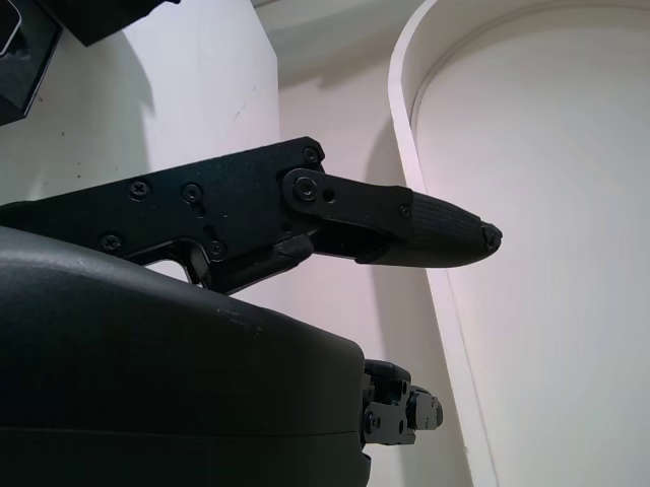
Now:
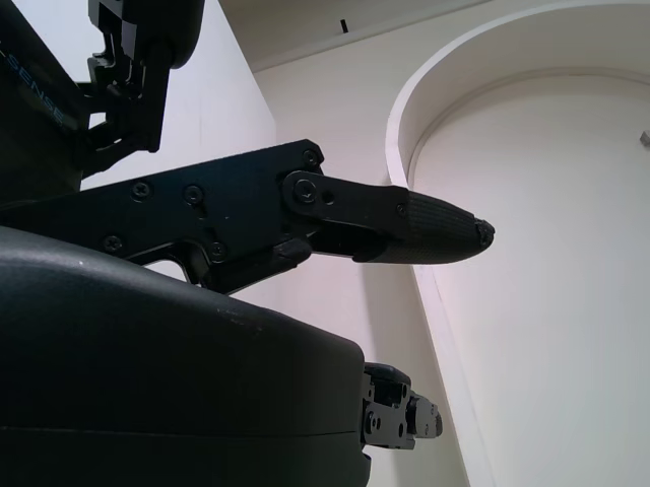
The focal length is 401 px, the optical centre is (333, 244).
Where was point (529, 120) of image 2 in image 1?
[539, 57]
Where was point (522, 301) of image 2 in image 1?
[517, 240]
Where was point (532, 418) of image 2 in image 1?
[518, 347]
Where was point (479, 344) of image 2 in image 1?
[473, 280]
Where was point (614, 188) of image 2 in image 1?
[620, 128]
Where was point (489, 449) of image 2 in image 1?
[475, 374]
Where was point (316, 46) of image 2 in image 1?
out of view
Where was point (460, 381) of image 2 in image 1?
[449, 309]
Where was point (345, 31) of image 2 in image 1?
out of view
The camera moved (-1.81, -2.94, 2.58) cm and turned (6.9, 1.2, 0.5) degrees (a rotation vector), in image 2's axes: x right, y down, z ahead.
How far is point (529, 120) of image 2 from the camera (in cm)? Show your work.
Match in image 1: (539, 57)
Lens distortion: small
Corrected for the turn = (539, 57) rotated by (-6.9, -1.2, -0.5) degrees = (518, 113)
Shift in x = 518 − 529 = -11 px
Pixels from centre = 518 − 333 = 185 px
Depth = (focal length × move right − pixels from centre × move ahead) / shift = (401 × (-1.81) − 185 × 2.58) / (-11) = (-725.81 − 477.3) / (-11) = -1203.11 / (-11) = 109.4 cm
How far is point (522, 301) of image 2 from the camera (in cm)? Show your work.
Match in image 1: (517, 240)
Lens distortion: small
Corrected for the turn = (517, 240) rotated by (-6.9, -1.2, -0.5) degrees = (508, 287)
Shift in x = 508 − 522 = -14 px
Pixels from centre = 508 − 333 = 175 px
Depth = (focal length × move right − pixels from centre × move ahead) / shift = (401 × (-1.81) − 175 × 2.58) / (-14) = (-725.81 − 451.5) / (-14) = -1177.31 / (-14) = 84.1 cm
